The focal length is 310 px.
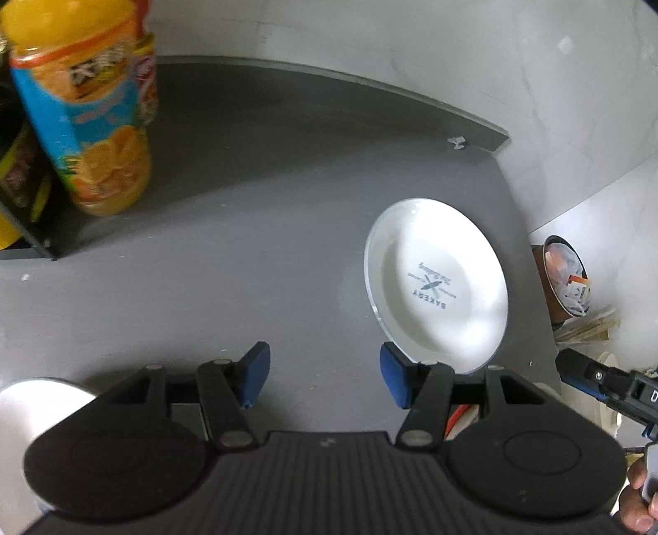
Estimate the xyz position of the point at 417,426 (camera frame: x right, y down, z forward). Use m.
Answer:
(0.020, 0.036, 0.062)

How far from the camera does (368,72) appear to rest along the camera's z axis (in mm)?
311

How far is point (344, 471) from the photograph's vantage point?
48mm

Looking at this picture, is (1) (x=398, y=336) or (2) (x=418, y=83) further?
(2) (x=418, y=83)

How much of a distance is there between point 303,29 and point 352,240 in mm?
226

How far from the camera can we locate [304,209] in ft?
0.916

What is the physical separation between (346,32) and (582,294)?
778 mm

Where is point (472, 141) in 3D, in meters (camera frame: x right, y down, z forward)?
(0.224, -0.199, 0.418)

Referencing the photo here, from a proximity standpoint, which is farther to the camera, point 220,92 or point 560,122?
point 560,122

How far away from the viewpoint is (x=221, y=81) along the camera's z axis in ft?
0.903

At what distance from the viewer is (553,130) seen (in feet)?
1.340

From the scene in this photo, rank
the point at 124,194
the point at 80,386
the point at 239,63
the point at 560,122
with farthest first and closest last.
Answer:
1. the point at 560,122
2. the point at 239,63
3. the point at 124,194
4. the point at 80,386

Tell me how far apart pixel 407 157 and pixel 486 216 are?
0.134 metres

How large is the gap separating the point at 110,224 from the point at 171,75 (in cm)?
17.1

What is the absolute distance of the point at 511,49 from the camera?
0.861 ft

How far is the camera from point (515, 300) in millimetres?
339

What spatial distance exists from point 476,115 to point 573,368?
37.7 cm

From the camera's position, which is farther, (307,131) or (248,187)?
(307,131)

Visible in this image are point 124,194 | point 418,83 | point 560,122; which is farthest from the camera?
point 560,122

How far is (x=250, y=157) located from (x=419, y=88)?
0.234 metres

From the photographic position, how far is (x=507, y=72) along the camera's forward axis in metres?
0.300

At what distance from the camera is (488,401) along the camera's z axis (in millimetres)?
70

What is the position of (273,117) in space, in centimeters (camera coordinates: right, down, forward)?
(-6.1, -16.6, 31.0)
